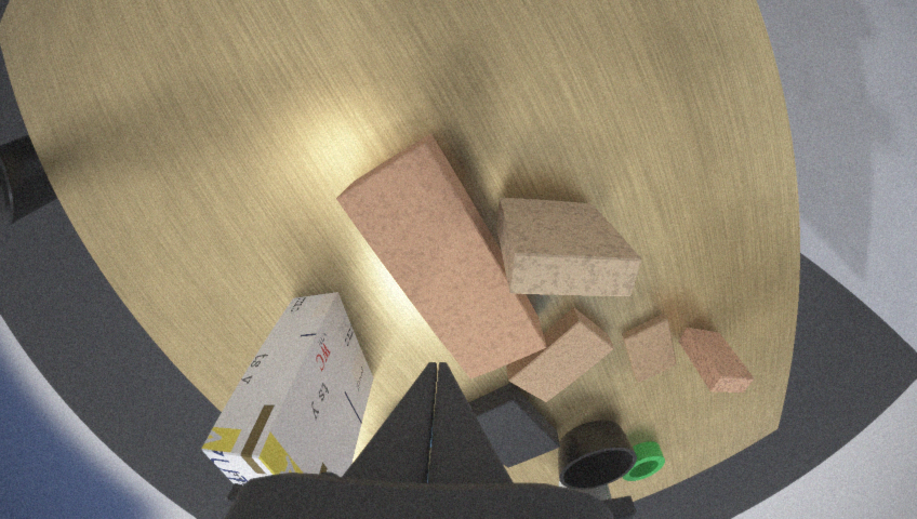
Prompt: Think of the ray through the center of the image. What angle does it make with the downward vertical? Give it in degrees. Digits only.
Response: 27

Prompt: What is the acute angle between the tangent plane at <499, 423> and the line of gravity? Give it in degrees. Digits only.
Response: 90

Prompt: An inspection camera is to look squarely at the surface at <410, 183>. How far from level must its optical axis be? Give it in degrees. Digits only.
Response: 90

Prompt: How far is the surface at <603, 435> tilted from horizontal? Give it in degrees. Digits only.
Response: 82

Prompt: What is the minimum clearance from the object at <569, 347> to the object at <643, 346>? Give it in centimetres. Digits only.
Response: 1.1

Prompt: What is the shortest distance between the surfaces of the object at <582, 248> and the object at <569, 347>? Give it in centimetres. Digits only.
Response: 5.3

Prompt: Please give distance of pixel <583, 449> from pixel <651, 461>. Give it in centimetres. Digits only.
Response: 12.7

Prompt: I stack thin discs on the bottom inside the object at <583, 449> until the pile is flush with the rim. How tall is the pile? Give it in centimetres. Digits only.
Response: 3.2

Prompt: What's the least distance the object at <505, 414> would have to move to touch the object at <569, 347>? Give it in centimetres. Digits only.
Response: 1.1

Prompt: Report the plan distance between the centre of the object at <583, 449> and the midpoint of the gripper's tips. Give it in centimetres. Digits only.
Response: 23.4

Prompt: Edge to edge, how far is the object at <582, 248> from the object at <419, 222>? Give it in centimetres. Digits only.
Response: 0.5

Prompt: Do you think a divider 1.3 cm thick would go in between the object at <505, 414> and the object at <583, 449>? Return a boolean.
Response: false

